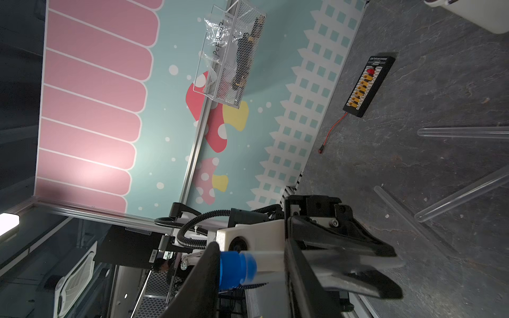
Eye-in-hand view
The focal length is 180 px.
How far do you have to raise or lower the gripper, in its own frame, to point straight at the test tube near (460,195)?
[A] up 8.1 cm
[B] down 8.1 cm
B
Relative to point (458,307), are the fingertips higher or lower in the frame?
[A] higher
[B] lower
A
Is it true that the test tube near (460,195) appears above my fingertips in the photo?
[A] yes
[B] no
A
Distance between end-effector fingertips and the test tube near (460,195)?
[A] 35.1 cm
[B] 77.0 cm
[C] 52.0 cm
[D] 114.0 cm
A
